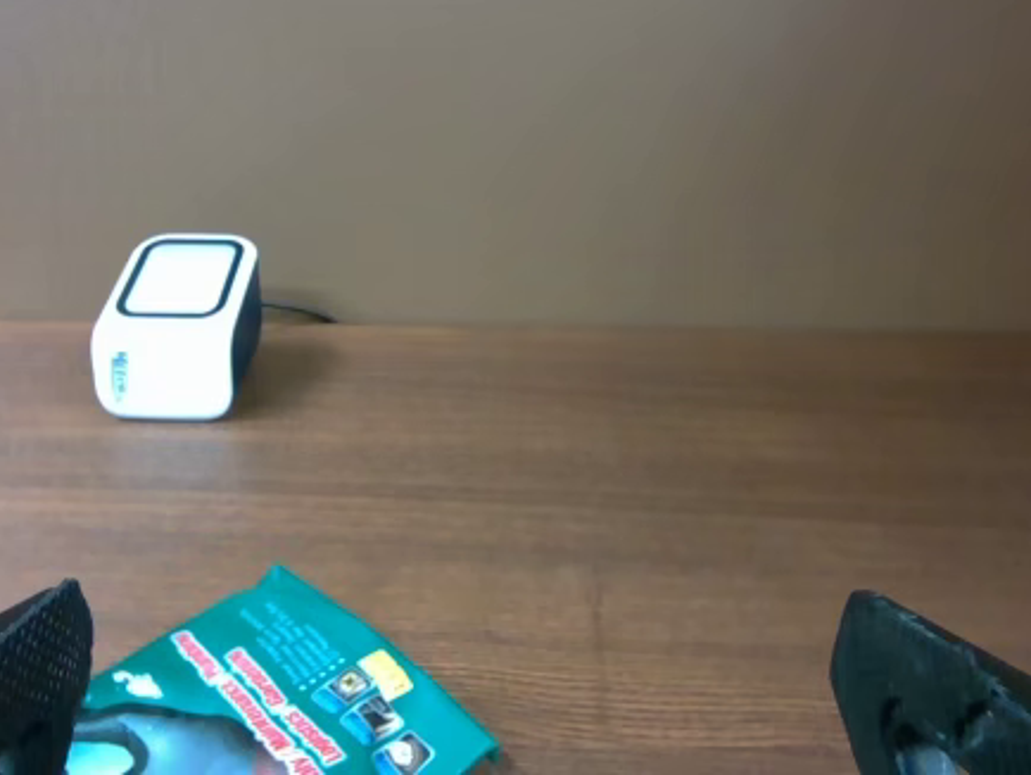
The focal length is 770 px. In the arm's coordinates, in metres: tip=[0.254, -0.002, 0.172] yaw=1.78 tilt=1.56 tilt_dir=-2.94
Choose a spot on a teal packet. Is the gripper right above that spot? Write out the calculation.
Teal packet: at (272, 690)
Going straight down, the gripper lands: below the picture
Error right in the picture ≈ -0.068 m
Error up in the picture ≈ 0.130 m
Picture right, in the arm's axes = (cos(yaw), sin(yaw)) = (cos(1.78), sin(1.78)) = (-0.208, 0.978)
Picture up, in the arm's axes = (-sin(yaw), cos(yaw)) = (-0.978, -0.208)
Move = error right × picture right + error up × picture up = -0.068 × (-0.208, 0.978) + 0.130 × (-0.978, -0.208) = (-0.113, -0.094) m
New position = tip + move = (0.254, -0.002) + (-0.113, -0.094) = (0.141, -0.096) m
Distance to move = √((-0.113)² + (-0.094)²) = 0.147 m
Lined up (within 0.02 m)? 0.147 ≥ 0.02, so no
